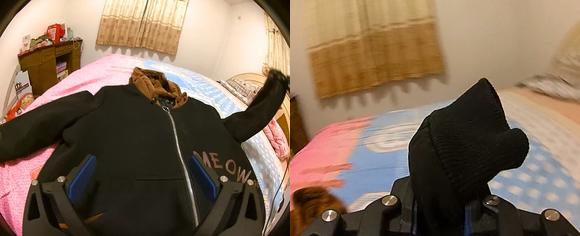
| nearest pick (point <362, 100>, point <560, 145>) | point <560, 145> |
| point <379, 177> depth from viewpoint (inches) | 26.4 |
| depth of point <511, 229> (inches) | 2.4 |
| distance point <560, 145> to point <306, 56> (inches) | 91.0 |
